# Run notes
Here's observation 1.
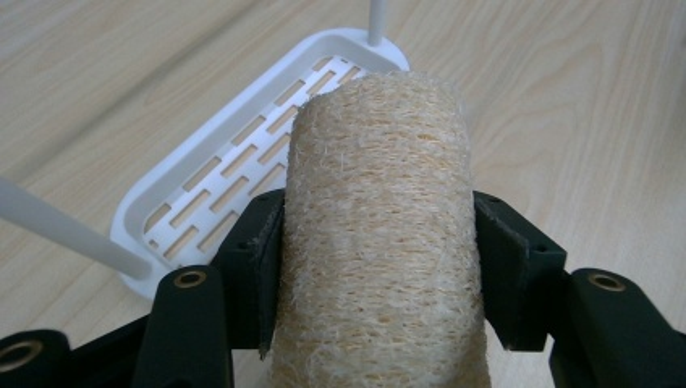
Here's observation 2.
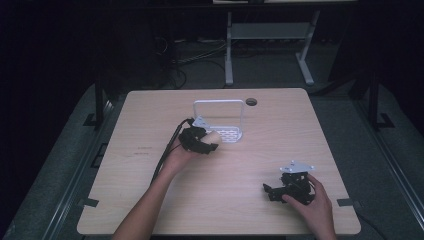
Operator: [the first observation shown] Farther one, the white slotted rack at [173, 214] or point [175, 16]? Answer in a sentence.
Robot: I'd go with point [175, 16].
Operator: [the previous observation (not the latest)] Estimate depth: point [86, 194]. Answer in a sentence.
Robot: The camera is 6.4 inches from point [86, 194].
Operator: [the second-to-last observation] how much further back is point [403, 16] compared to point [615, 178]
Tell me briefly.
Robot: By about 1.9 inches.
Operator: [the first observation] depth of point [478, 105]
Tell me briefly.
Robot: Depth: 7.5 inches.
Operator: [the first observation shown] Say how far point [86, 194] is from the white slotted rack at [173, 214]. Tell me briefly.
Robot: Roughly 1.8 inches.
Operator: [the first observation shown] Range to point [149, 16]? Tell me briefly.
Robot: Roughly 8.6 inches from the viewpoint.
